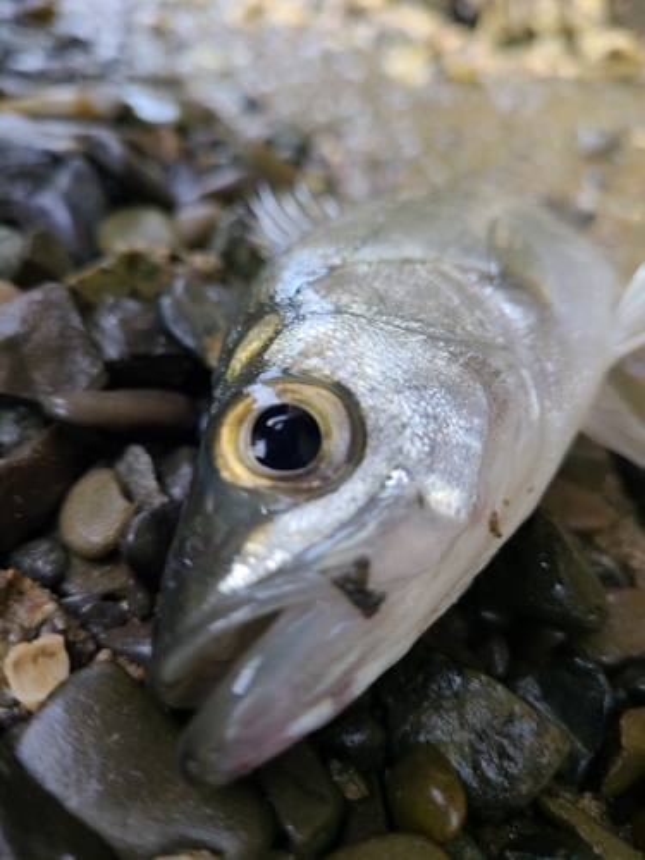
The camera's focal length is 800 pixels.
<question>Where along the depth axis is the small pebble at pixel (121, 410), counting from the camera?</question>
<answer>14 centimetres</answer>
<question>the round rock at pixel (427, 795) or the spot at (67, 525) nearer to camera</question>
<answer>The round rock at pixel (427, 795)</answer>
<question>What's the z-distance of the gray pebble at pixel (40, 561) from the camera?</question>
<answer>12 centimetres</answer>
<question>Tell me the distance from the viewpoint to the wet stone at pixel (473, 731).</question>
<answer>11 centimetres</answer>
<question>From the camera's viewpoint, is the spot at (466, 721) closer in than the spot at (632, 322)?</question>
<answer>Yes</answer>
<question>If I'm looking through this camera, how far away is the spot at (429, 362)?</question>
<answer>11 centimetres</answer>
